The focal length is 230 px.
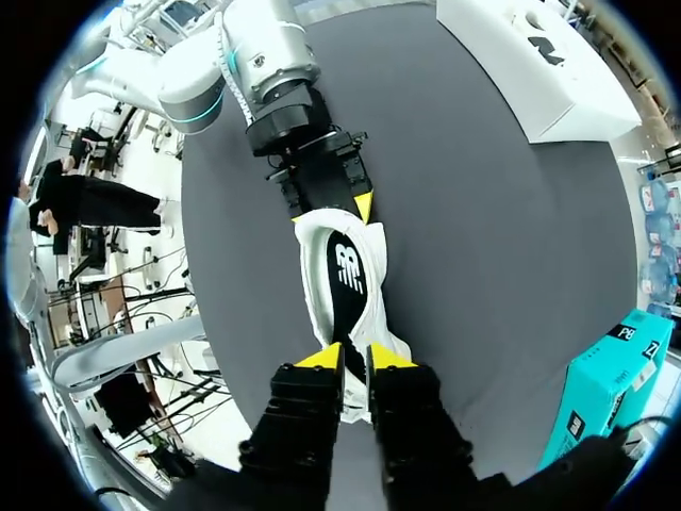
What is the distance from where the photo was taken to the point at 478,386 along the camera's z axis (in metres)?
0.276

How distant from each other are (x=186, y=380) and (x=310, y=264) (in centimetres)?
228.5

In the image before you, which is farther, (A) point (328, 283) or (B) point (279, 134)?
(A) point (328, 283)

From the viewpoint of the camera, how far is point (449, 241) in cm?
27.9

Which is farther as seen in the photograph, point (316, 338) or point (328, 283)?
point (316, 338)

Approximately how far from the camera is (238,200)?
340mm

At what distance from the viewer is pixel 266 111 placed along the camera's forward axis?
182mm

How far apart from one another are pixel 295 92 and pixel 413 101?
0.649ft

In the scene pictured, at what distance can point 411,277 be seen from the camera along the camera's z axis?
0.956ft

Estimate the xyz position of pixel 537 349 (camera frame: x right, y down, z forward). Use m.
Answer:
(0.296, 0.143, 0.253)

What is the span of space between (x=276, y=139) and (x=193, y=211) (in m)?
0.340

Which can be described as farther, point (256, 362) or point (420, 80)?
point (256, 362)

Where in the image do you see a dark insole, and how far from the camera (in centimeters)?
(346,267), 26.3 centimeters

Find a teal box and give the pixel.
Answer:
(596, 395)

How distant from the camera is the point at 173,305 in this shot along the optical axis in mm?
1369

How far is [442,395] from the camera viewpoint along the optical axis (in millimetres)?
287

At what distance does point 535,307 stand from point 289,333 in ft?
1.273

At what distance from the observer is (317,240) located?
253 millimetres

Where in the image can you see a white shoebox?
[532, 75]

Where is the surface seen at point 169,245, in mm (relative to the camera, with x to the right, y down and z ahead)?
(-1554, -138, 1377)
